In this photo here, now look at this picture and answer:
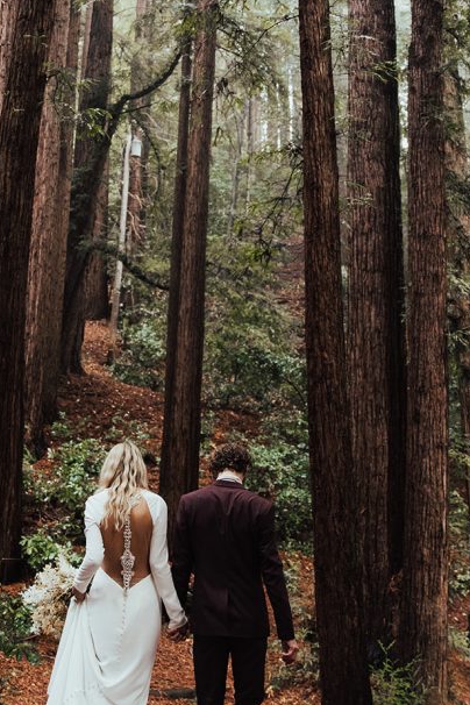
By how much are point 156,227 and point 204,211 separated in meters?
10.0

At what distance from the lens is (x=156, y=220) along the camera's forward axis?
2133cm

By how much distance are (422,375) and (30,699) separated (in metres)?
4.84

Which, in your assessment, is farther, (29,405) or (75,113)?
(29,405)

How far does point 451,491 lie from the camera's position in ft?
40.6

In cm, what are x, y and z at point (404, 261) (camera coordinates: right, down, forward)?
(231, -127, 1095)

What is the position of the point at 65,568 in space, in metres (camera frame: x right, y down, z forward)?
(-1.76, 2.22, 8.34)

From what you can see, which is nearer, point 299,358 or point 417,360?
point 417,360

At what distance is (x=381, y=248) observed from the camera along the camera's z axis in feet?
30.7

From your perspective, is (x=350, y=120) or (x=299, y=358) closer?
(x=350, y=120)

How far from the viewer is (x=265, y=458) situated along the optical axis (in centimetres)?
1483

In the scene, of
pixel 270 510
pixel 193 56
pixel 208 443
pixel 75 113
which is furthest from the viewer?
pixel 208 443

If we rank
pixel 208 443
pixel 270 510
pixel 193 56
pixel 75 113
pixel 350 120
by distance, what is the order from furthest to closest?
pixel 208 443 > pixel 193 56 > pixel 350 120 > pixel 75 113 > pixel 270 510

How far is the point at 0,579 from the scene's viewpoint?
9.59 metres

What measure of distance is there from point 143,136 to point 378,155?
1039cm

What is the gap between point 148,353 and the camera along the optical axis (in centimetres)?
1971

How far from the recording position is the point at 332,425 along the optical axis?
19.4 feet

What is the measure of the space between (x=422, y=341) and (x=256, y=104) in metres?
26.1

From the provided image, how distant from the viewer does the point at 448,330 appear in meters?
9.35

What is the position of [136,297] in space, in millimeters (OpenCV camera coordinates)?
(-2942, -1663, 23396)

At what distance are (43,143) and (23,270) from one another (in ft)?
23.9

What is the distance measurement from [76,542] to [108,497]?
21.7 feet

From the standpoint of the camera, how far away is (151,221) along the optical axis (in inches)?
877
